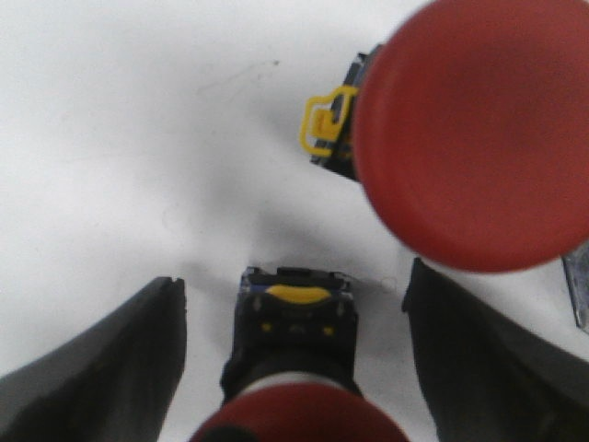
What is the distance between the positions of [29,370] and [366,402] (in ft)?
0.18

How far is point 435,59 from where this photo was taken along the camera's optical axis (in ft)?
0.20

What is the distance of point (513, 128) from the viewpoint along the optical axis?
0.06 metres

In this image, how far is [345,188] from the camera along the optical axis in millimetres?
138

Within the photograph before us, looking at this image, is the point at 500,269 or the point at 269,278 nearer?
the point at 500,269

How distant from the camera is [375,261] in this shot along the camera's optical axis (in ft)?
0.46

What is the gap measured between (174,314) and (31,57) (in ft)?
0.28

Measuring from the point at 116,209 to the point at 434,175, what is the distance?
10.6cm

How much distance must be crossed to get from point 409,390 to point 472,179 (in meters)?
0.11

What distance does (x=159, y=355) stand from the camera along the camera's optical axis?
4.10 inches

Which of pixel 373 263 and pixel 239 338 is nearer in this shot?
pixel 239 338

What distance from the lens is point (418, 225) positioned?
0.06m

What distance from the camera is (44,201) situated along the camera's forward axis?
0.14 metres

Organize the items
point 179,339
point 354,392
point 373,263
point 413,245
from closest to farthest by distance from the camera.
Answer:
1. point 413,245
2. point 354,392
3. point 179,339
4. point 373,263

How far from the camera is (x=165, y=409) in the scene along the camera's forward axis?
0.357 feet

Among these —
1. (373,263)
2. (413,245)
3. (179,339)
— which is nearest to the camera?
(413,245)

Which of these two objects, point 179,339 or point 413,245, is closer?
point 413,245

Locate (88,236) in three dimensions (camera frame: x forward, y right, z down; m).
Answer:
(0.138, -0.063, 0.011)

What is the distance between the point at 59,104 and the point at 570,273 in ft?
0.53

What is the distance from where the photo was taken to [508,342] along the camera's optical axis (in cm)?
8.2

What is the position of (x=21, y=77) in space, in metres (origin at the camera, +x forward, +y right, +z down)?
(0.133, -0.080, -0.036)

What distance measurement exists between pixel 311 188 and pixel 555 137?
0.08 m

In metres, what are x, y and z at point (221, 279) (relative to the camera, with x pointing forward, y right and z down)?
(0.141, -0.023, 0.025)
